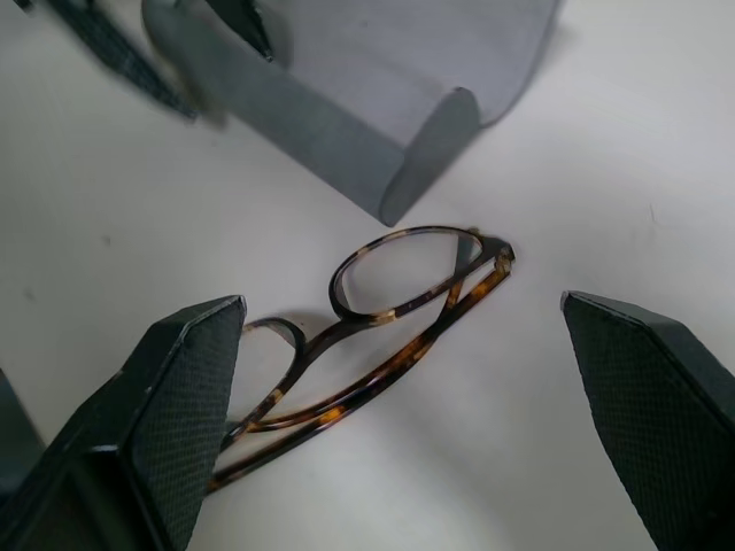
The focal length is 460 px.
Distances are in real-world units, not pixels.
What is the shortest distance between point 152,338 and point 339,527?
9.5cm

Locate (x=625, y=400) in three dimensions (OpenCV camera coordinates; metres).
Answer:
(0.046, 0.022, 0.078)

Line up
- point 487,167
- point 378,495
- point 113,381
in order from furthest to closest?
1. point 487,167
2. point 378,495
3. point 113,381

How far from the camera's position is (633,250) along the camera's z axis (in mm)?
156

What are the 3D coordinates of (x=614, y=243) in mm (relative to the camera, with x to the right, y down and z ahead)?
(89, -11, 158)

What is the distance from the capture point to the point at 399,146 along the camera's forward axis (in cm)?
16.3

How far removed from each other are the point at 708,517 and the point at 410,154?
0.134 meters

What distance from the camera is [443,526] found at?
12.9 centimetres

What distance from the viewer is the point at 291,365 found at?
0.158 meters

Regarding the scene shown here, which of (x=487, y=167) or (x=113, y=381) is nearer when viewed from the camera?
(x=113, y=381)

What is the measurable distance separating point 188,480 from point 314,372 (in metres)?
0.087

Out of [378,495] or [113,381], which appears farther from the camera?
[378,495]

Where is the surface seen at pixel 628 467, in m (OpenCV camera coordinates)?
(0.046, 0.033, 0.077)

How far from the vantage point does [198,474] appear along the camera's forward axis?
0.239 ft

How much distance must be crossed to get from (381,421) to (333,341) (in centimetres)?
3.2

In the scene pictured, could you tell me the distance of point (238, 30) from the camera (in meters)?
0.197

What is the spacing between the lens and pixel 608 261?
0.511 feet

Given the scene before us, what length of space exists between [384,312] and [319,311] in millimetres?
23

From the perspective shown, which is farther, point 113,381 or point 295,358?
point 295,358

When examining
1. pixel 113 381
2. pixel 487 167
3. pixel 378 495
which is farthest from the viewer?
pixel 487 167

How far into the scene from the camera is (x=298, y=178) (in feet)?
0.620

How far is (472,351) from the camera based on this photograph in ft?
0.491
